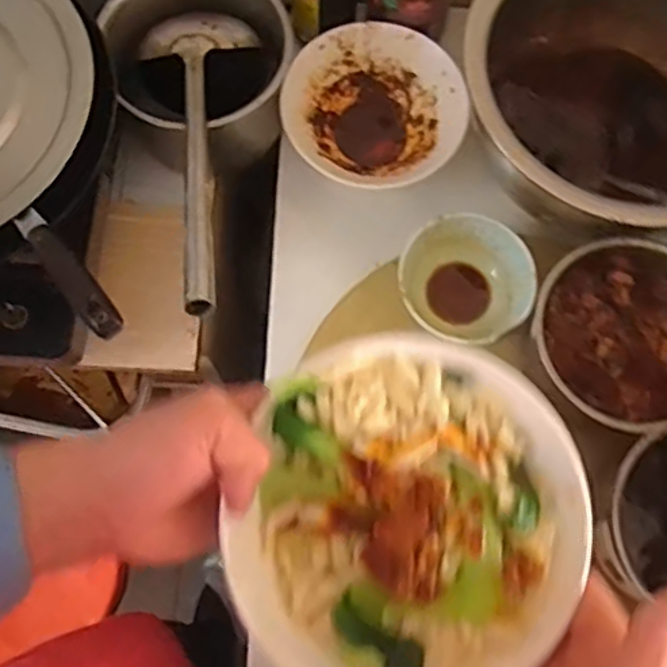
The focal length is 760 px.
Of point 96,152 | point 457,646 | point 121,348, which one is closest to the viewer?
point 457,646

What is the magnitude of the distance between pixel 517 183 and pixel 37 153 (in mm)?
403

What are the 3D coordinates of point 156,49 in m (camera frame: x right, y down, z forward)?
(-0.160, -0.257, 0.682)

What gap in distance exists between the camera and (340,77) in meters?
0.735

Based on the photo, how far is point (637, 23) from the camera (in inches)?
28.30

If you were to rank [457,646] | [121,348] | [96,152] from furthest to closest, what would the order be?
[121,348] > [96,152] > [457,646]

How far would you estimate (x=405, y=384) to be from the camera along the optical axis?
1.262 ft

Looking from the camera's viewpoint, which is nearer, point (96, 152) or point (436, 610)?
point (436, 610)

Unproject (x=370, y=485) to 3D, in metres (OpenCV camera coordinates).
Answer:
(0.018, 0.074, 0.376)

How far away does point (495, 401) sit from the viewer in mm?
388

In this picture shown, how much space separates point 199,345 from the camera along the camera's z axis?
0.713 metres

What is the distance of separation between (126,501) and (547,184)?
0.420 metres

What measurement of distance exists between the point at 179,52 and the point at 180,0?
2.09 inches

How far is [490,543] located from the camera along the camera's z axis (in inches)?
14.69

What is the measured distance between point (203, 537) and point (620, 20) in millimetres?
624

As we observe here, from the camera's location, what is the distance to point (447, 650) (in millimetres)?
370

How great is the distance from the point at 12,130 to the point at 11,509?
1.226 ft

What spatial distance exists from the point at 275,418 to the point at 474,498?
104 millimetres

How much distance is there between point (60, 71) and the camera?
2.027ft

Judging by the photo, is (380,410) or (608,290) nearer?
(380,410)

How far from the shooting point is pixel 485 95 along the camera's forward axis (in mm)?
620

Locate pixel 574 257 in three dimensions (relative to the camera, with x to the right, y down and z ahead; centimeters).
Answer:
(19.4, -6.2, 61.1)

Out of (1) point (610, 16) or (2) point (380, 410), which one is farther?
(1) point (610, 16)
